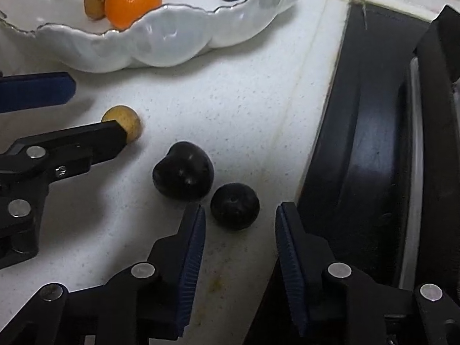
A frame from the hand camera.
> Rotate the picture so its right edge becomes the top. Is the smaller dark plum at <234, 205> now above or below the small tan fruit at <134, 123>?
Above.
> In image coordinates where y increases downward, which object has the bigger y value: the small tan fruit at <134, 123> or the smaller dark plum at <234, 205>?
The smaller dark plum.
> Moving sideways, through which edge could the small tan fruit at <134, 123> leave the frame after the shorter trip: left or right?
Left.
